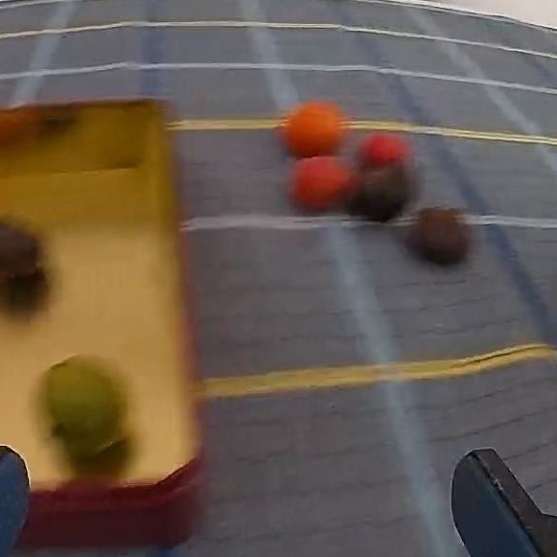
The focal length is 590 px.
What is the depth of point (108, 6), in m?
0.591
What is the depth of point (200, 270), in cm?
29.9
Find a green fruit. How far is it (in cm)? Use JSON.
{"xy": [82, 395], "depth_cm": 20.4}
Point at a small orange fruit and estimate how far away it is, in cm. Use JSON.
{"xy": [312, 131], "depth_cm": 36.5}
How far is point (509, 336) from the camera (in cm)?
27.7
